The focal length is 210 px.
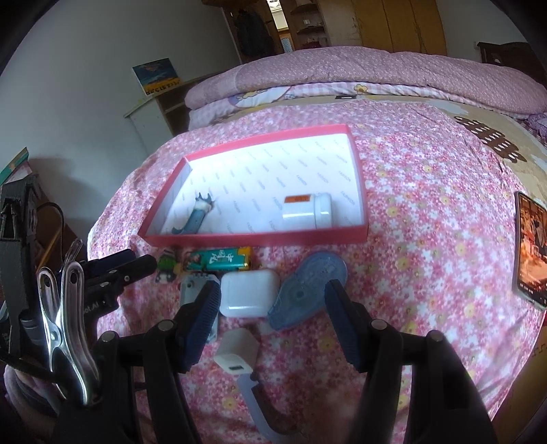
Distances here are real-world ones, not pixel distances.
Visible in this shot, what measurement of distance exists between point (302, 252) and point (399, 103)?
537 millimetres

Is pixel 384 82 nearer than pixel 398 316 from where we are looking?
No

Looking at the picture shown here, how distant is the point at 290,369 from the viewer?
0.460ft

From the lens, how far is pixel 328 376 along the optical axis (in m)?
0.13

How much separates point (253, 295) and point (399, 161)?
248mm

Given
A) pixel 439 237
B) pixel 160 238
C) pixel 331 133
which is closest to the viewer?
pixel 439 237

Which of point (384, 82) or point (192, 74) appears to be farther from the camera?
point (192, 74)

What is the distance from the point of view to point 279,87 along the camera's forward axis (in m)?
0.68

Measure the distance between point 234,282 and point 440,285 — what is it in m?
0.18

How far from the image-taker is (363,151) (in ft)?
0.86

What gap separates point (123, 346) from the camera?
0.06 metres

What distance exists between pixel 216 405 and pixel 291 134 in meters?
0.34

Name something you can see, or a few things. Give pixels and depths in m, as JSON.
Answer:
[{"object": "white case", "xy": [248, 292], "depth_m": 0.173}, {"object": "green lighter", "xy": [219, 258], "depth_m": 0.199}, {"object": "white charger", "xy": [238, 352], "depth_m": 0.130}, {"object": "blue tape dispenser", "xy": [308, 290], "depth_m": 0.157}, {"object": "white bottle", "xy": [308, 210], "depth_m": 0.176}]

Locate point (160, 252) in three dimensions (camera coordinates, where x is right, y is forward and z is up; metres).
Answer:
(-0.157, 0.260, -0.031)

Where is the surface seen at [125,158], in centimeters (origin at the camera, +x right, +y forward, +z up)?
(-112.8, 124.2, 53.9)

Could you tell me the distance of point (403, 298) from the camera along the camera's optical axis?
144mm

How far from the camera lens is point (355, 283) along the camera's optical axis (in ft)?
0.55

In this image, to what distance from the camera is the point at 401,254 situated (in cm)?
16.7
